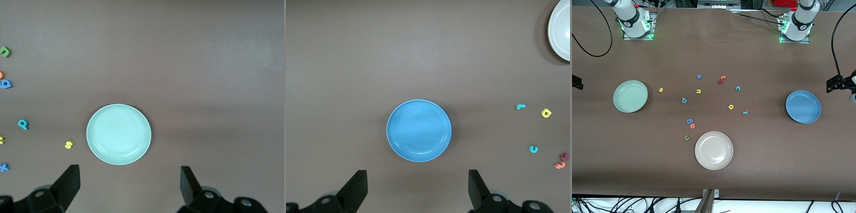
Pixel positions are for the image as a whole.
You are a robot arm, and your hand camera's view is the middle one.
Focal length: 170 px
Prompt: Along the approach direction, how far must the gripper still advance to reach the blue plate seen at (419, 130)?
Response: 375 mm

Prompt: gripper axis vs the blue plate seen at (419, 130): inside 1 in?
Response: no

